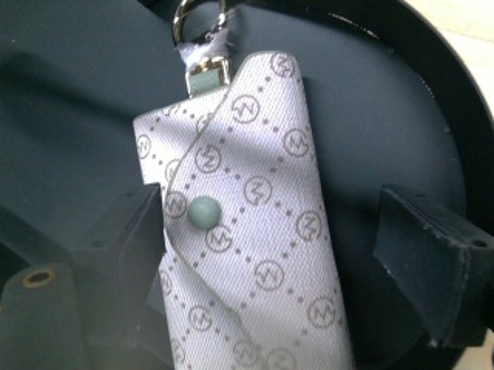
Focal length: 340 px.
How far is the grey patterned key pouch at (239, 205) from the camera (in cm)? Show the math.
True span ≈ 4.6 cm
Endpoints: (164, 219), (321, 192)
Span in the image = √((321 − 164)² + (219 − 192)²) = 159 px
Depth = focal length × true span / span in the image = 340 × 4.6 / 159 = 9.8 cm
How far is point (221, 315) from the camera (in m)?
0.103
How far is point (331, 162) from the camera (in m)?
0.114
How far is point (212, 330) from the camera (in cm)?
10.7
